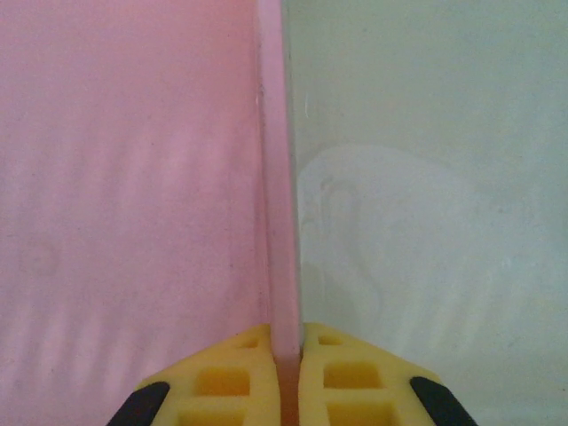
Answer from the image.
Query: Depth of pixel <407, 214> from the viewer?
A. 29.7 centimeters
B. 15.4 centimeters
C. 57.3 centimeters
Result: B
Query: Compute the depth of pixel <498, 383> in camera coordinates.
A. 15.5 centimeters
B. 8.8 centimeters
Result: A
Query: If I'm looking through this camera, how far away is pixel <426, 80>?
A. 9.7 centimeters
B. 15.5 centimeters
Result: B
Query: Pixel <517, 178> is how far from the camera?
A. 15.7 centimeters
B. 9.5 centimeters
C. 5.8 centimeters
D. 3.5 centimeters
Result: A
Query: Checking: how far is pixel <546, 63> from my camera right now?
A. 153.8 centimeters
B. 32.3 centimeters
C. 70.5 centimeters
D. 14.8 centimeters
Result: D
Query: Please report the distance between the lens and pixel <512, 109>.
A. 15.7 centimeters
B. 29.7 centimeters
Result: A
Query: depth of pixel <508, 91>
A. 10.0 centimeters
B. 15.7 centimeters
C. 24.5 centimeters
D. 38.2 centimeters
Result: B
